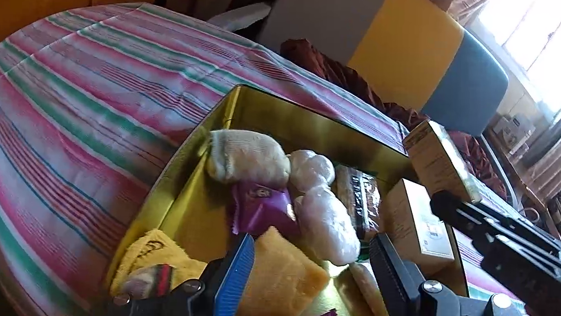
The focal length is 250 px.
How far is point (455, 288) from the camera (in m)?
0.199
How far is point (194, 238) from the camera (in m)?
0.178
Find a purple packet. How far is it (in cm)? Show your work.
Pixel: (261, 206)
Opposite edges: (234, 209), (293, 209)
Size in the image = 293 - 234 = 59 px
True size: about 4.6 cm
Distance from the camera = focal length * true size / size in the image = 250 * 4.6 / 59 = 19.5 cm
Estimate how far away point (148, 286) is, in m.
0.095
